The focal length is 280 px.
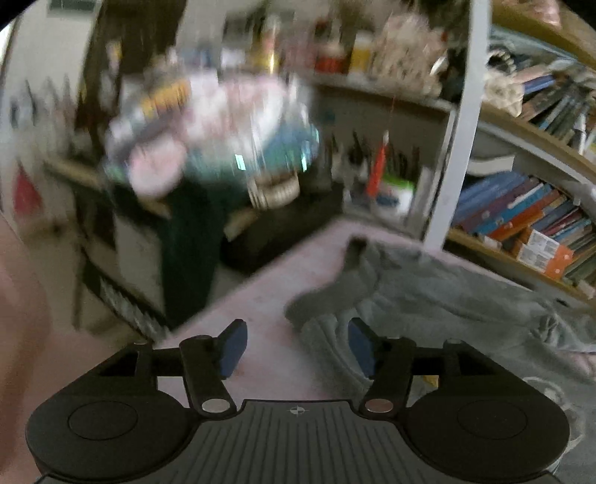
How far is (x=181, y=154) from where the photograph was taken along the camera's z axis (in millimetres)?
348

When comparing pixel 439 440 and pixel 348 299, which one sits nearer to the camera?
pixel 439 440

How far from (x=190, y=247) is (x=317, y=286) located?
16.9cm

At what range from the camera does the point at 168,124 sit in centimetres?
35.5

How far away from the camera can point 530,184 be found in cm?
46.4

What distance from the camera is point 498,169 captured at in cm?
45.8

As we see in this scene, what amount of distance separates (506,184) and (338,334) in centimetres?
58.1

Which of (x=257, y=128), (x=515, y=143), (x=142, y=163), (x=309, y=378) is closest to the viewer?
(x=309, y=378)

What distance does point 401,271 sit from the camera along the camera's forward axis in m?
0.320

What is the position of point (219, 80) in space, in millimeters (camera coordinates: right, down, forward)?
(-131, -292, 380)

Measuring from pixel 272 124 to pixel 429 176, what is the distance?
36.2cm

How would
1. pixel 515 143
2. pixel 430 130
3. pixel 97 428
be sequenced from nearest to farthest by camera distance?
1. pixel 97 428
2. pixel 515 143
3. pixel 430 130

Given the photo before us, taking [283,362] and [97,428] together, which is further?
[283,362]

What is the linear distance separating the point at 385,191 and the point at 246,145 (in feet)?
1.168

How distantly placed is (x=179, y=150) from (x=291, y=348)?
308 millimetres

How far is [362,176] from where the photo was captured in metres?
0.675

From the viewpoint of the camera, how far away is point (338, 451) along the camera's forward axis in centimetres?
4.4

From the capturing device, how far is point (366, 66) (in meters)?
0.505

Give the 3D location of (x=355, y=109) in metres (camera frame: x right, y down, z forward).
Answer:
(0.175, -0.459, 0.769)

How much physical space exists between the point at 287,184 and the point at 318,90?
470 millimetres

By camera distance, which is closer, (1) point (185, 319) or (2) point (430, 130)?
(1) point (185, 319)

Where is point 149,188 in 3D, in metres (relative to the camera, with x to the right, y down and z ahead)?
(-0.201, -0.092, 0.329)

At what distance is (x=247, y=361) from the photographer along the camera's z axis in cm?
18.7
